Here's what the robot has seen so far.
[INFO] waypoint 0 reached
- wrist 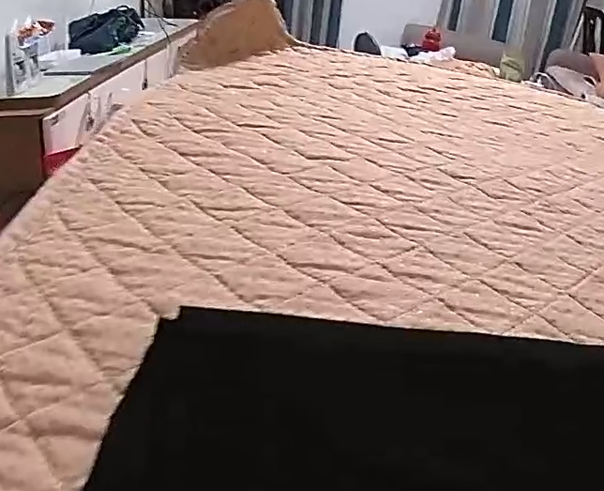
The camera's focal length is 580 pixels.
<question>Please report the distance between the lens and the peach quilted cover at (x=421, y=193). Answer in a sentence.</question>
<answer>Its depth is about 11.9 inches.</answer>
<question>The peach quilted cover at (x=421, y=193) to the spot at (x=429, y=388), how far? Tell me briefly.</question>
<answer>~6.1 inches</answer>
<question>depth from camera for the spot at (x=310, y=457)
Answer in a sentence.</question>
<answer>The camera is 5.6 inches from the spot at (x=310, y=457).</answer>
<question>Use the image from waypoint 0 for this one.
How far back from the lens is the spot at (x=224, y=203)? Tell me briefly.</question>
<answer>Somewhere near 10.5 inches.</answer>
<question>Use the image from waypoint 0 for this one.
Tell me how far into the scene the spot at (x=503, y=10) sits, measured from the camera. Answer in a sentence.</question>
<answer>The depth is 152.6 inches.</answer>
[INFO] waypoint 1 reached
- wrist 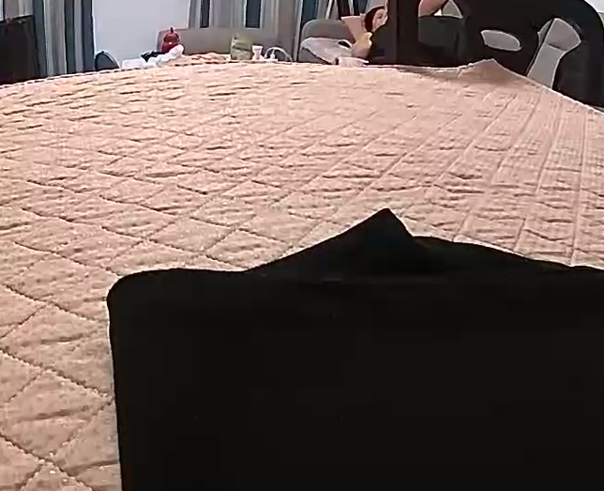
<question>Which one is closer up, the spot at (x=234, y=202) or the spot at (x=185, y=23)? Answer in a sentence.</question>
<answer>The spot at (x=234, y=202) is in front.</answer>
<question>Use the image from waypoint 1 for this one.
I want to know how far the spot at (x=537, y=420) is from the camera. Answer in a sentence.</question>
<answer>It's about 6.0 inches away.</answer>
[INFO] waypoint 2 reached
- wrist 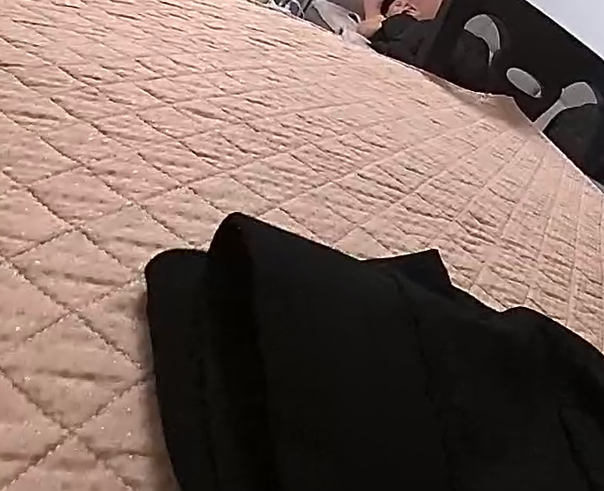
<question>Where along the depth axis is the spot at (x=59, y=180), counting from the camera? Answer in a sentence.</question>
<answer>That's 7.9 inches.</answer>
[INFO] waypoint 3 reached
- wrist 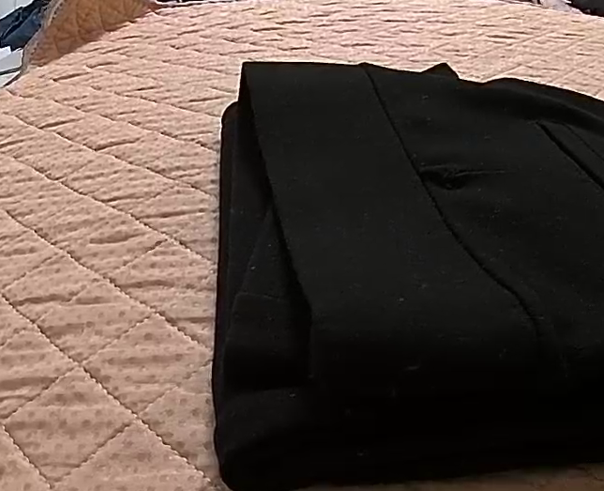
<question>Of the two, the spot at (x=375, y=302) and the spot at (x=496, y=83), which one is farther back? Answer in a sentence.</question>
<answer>That would be the spot at (x=496, y=83).</answer>
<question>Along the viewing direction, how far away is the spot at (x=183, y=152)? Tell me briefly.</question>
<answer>About 10.5 inches from the camera.</answer>
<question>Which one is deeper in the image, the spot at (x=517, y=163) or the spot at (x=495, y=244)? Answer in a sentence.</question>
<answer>The farther one is the spot at (x=517, y=163).</answer>
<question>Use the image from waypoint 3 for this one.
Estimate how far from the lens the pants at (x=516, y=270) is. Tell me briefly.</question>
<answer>Looks like 5.4 inches.</answer>
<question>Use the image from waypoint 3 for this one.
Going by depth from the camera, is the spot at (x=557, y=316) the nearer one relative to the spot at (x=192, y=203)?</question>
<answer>yep</answer>
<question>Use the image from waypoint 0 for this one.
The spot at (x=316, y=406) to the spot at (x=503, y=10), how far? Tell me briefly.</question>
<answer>About 173.2 inches apart.</answer>
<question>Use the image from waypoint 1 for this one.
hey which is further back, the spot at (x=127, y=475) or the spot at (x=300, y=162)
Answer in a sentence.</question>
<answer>The spot at (x=300, y=162) is deeper.</answer>
